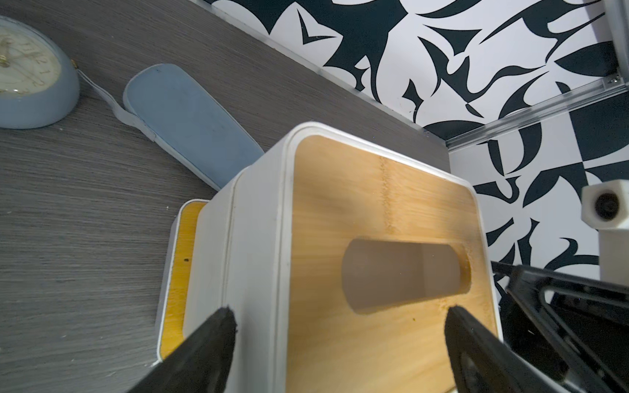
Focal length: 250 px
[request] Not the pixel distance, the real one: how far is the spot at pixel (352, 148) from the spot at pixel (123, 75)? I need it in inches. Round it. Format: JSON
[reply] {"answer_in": 13}
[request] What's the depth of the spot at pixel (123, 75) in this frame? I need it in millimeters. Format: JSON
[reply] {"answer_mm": 311}
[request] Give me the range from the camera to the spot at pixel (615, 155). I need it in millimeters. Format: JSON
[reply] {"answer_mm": 493}
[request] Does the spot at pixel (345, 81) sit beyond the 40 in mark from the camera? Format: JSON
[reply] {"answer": false}
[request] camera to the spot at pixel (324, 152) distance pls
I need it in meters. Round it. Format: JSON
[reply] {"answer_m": 0.11}
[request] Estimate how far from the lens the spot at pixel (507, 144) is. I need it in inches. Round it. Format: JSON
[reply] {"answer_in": 27}
